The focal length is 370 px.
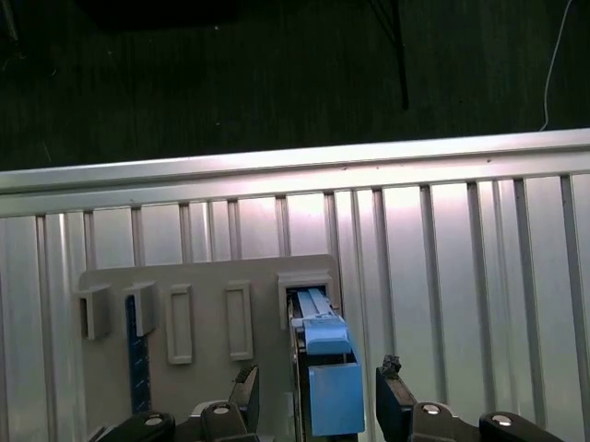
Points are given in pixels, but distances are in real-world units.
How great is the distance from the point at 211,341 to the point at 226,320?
0.020 metres

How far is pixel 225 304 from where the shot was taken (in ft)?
0.938

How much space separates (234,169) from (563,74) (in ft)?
4.335

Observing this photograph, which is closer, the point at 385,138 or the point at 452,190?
the point at 452,190

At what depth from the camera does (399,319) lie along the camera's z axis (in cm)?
29.8

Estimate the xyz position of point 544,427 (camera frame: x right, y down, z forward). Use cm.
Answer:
(20.5, 16.7, 29.7)

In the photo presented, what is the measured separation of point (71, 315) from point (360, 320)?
0.771 feet

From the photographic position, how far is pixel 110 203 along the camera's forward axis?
0.296m

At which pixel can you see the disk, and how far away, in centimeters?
(331,399), 14.0 centimeters

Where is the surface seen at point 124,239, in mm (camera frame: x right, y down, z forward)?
(-138, 12, 295)

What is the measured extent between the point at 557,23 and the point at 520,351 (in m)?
1.317

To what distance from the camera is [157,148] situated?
3.663 feet

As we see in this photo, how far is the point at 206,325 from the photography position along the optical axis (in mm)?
285

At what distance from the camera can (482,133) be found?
1138 millimetres

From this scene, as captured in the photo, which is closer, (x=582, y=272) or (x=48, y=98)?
(x=582, y=272)

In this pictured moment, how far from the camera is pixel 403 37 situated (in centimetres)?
113.8

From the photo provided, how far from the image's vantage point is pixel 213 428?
95 mm
